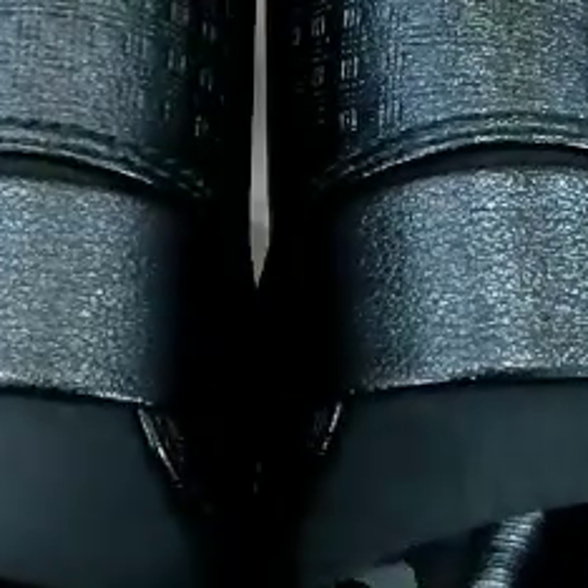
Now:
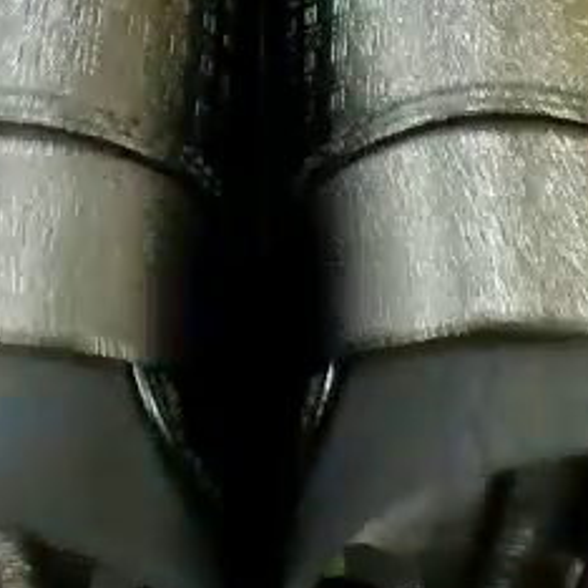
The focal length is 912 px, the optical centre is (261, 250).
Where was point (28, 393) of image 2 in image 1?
moved
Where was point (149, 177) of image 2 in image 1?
moved
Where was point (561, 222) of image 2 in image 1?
moved
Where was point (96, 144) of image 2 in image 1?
moved
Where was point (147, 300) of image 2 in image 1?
moved
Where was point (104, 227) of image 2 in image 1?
moved
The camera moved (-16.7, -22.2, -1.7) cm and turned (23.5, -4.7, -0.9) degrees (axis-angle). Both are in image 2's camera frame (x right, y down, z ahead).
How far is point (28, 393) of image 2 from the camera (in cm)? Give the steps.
Match in image 1: it moved, so can't triangulate
Depth by eye ≈ 8.8 cm
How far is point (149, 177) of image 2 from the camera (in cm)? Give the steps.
Match in image 1: it moved, so can't triangulate
Depth by eye ≈ 9.9 cm
